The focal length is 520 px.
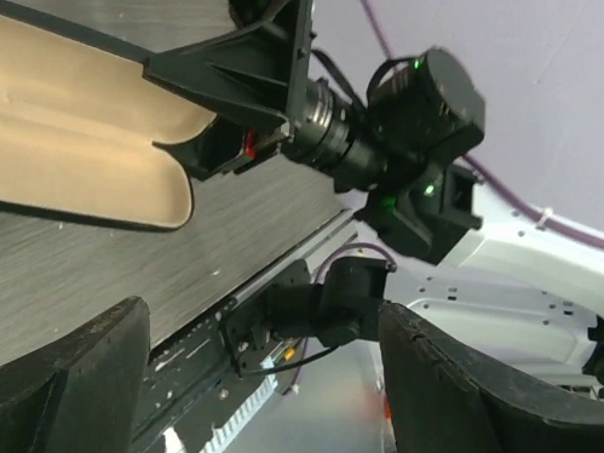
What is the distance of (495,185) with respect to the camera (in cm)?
44.2

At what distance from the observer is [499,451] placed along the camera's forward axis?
0.071 m

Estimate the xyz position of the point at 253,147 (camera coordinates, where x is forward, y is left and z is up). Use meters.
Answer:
(0.331, 0.031, 0.050)

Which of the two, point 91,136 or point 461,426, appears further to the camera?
point 91,136

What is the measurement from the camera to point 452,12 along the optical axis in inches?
28.50

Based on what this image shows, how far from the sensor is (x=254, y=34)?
1.007 ft

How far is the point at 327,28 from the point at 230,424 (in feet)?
1.892

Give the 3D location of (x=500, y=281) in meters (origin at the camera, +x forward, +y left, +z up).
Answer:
(0.535, -0.198, -0.056)

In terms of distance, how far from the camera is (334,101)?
14.28 inches

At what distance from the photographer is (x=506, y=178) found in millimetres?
764

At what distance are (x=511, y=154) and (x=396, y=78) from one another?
18.05 inches

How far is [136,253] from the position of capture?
1.478 ft

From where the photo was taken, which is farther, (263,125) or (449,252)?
(449,252)

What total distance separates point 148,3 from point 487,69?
457 mm

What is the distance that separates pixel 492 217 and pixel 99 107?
29.4cm

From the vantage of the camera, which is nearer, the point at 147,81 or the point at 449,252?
the point at 147,81

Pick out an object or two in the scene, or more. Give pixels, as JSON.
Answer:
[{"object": "black glasses case", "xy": [36, 131]}]

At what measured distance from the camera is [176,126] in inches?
12.73
